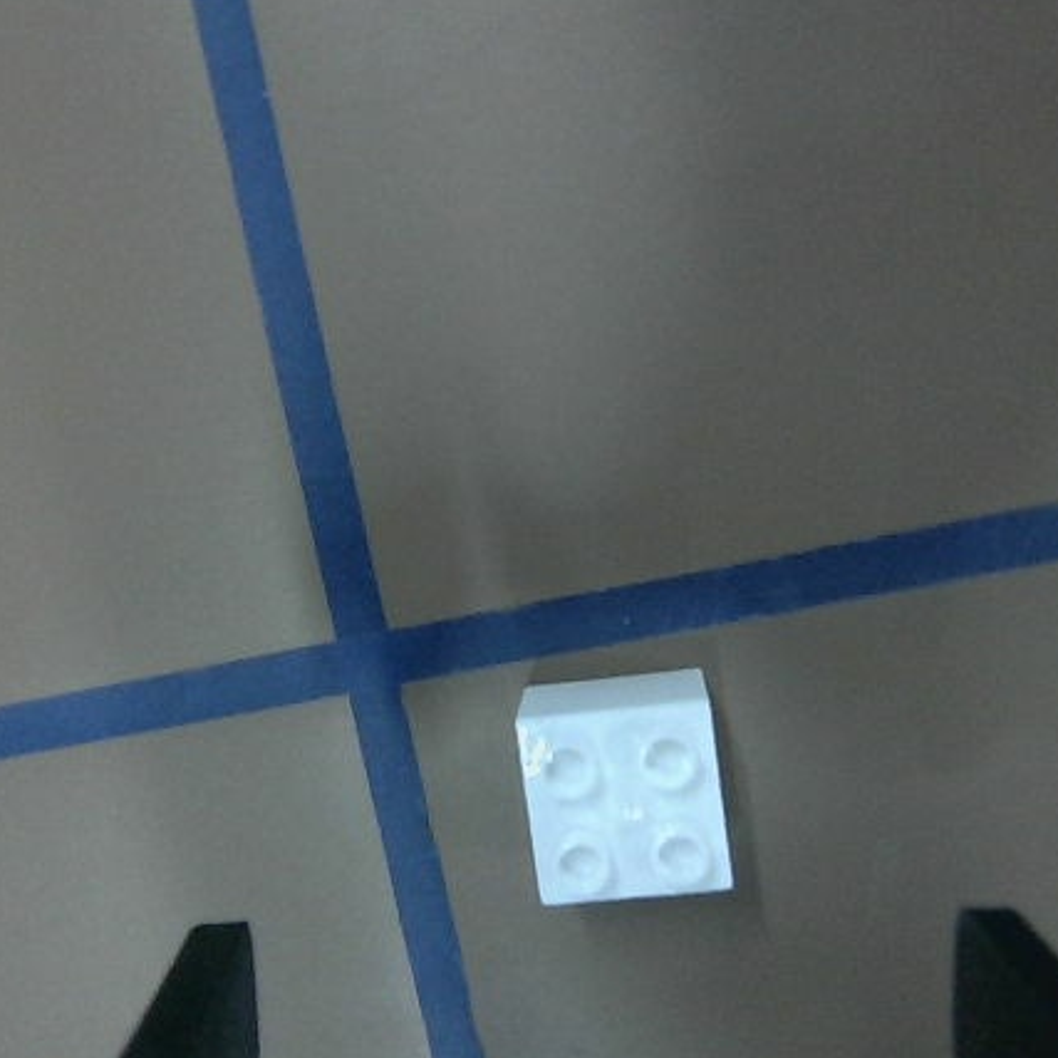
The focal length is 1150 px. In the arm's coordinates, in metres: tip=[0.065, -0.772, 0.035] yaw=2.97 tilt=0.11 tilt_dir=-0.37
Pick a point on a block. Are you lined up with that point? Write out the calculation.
Block: pixel (613, 749)
Going straight down, the gripper lands at: (601, 880)
Error right in the image ≈ 0.001 m
Error up in the image ≈ 0.022 m
Image right, in the arm's axes = (cos(yaw), sin(yaw)) = (cos(2.97), sin(2.97)) = (-0.985, 0.171)
Image up, in the arm's axes = (-sin(yaw), cos(yaw)) = (-0.171, -0.985)
Move = error right × image right + error up × image up = 0.001 × (-0.985, 0.171) + 0.022 × (-0.171, -0.985) = (-0.005, -0.021) m
Goal = tip + move = (0.065, -0.772) + (-0.005, -0.021) = (0.060, -0.793) m
Length of the move = √((-0.005)² + (-0.021)²) = 0.022 m
Lined up (within 0.02 m)? 0.022 ≥ 0.02, so no
